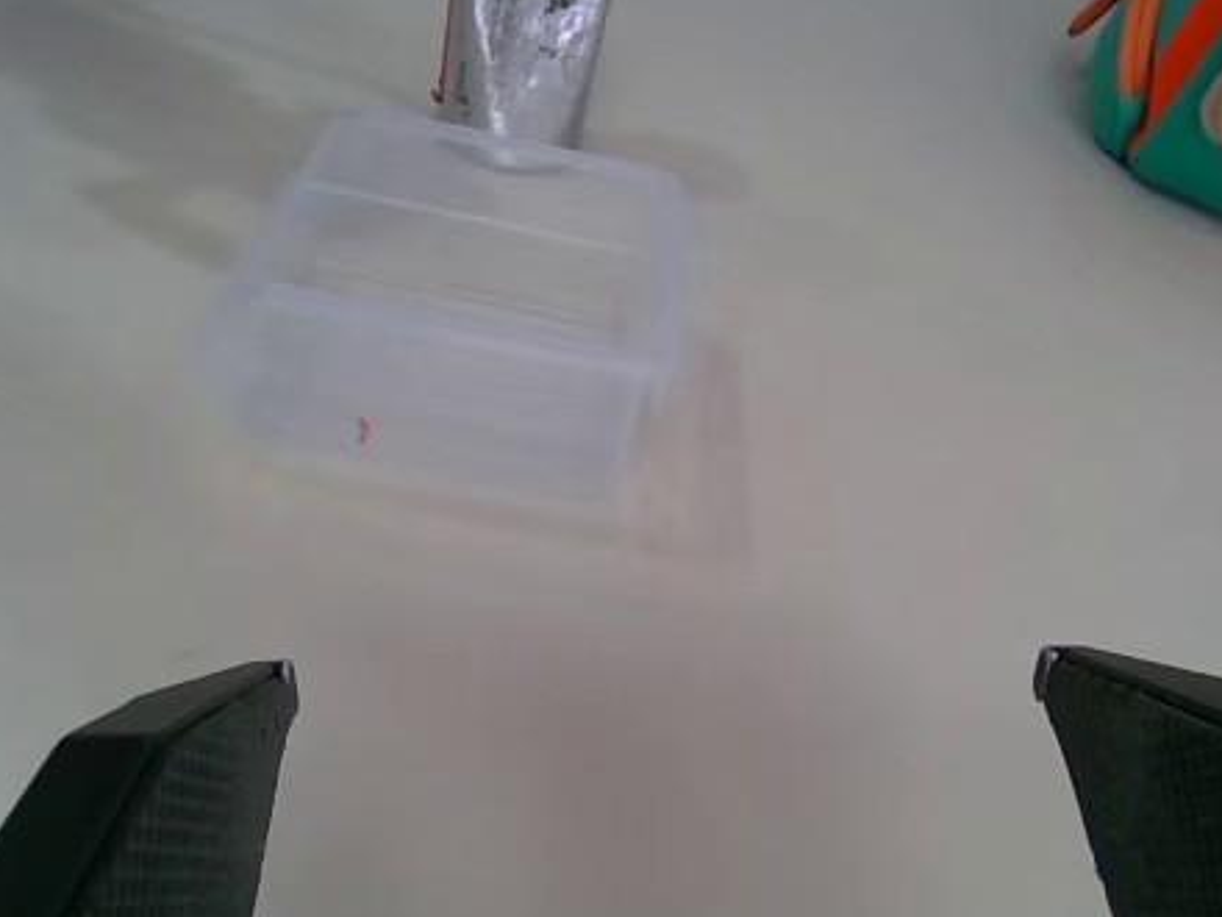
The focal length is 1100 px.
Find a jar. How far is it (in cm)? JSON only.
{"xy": [529, 15], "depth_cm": 35.3}
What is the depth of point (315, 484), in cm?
26.1
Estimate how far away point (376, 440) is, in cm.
27.5
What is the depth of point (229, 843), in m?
0.09
